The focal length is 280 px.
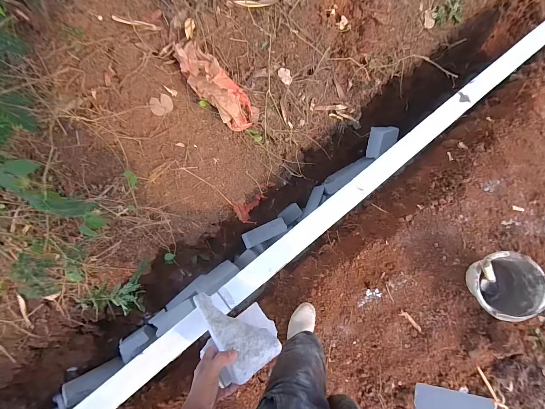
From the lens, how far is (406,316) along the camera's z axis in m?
1.196

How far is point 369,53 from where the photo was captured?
1236mm

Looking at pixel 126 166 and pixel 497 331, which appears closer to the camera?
pixel 126 166

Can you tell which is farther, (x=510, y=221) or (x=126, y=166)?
(x=510, y=221)

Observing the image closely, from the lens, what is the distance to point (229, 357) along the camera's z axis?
50.7 cm

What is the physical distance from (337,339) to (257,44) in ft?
4.127

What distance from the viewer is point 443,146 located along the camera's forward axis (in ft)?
5.015

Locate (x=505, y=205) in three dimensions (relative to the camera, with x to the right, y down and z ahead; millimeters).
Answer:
(1104, 2, 1311)

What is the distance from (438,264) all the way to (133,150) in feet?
4.376

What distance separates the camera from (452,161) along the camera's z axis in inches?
56.55

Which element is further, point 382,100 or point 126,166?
point 382,100

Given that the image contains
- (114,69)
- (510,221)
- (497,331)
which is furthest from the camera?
(510,221)

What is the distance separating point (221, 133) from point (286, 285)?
76.5 centimetres

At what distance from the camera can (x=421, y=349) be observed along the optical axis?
1.165 metres

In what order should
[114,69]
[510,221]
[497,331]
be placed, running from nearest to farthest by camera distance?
[114,69] < [497,331] < [510,221]

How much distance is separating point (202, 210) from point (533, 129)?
5.675 ft

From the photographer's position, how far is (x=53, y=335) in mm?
1026

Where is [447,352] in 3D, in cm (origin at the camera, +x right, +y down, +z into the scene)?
(72.6, 61.4, 114.9)

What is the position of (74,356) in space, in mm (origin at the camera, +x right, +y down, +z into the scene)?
(-809, 623, 1132)

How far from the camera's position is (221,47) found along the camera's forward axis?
102.9 centimetres

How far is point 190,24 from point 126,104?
355 mm

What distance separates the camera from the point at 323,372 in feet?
2.228

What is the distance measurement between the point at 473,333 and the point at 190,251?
3.970 ft
